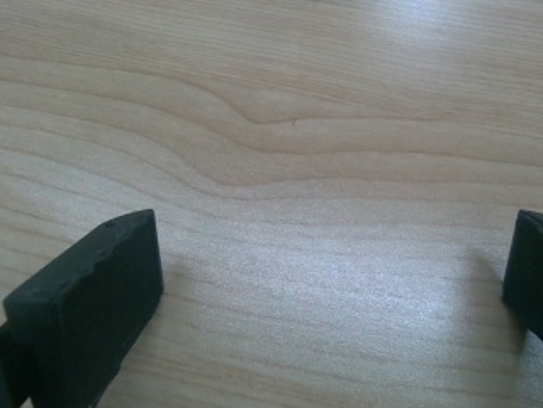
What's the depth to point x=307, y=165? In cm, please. 11.8 centimetres.
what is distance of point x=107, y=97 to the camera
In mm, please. 136 millimetres.
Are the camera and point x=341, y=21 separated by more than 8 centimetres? Yep.
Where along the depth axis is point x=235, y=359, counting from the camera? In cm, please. 9.4 centimetres.
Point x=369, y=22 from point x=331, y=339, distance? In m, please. 0.121 metres.
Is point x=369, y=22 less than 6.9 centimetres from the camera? Nope.
